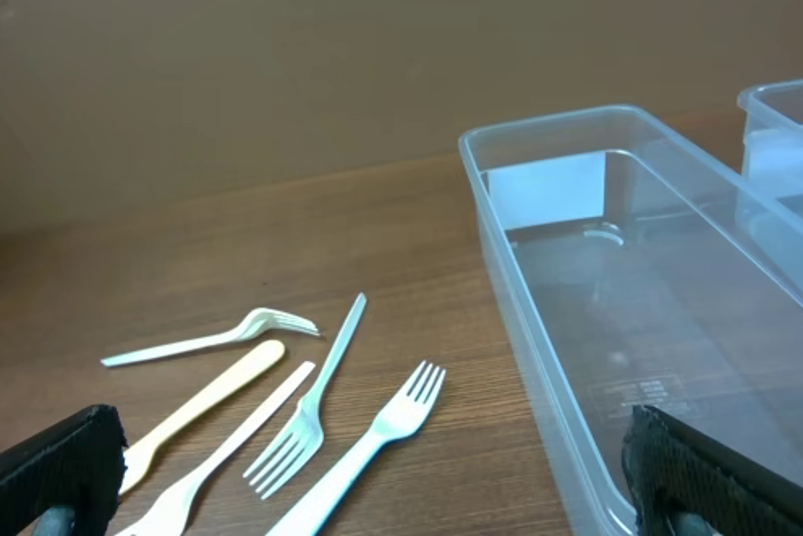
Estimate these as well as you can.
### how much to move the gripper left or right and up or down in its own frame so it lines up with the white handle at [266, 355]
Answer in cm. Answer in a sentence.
Go 7.7 cm to the left and 15.7 cm down.

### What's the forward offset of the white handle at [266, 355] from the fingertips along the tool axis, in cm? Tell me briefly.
About 22.5 cm.

